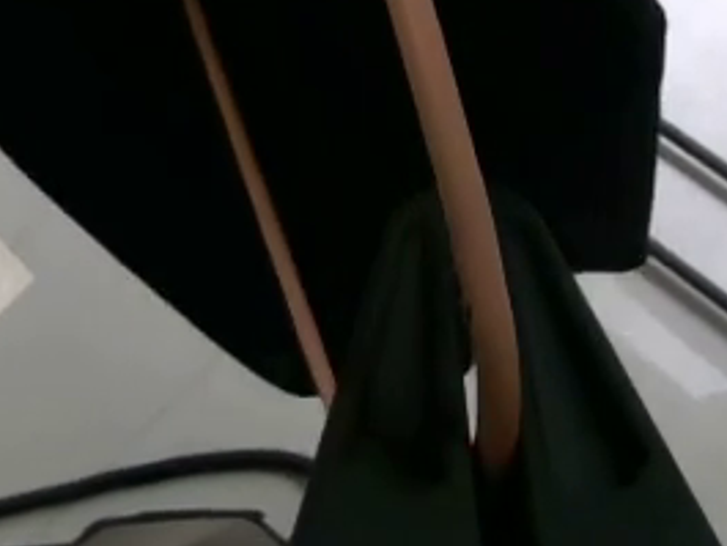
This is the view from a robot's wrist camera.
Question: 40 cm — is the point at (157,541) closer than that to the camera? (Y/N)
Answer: N

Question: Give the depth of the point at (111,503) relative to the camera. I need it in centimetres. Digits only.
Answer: 101.1

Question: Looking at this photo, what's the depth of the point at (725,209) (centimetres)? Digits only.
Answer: 104.0

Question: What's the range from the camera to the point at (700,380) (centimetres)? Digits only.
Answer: 100.0

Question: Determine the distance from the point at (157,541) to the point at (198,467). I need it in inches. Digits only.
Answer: 7.8

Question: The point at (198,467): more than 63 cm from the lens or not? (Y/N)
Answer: Y

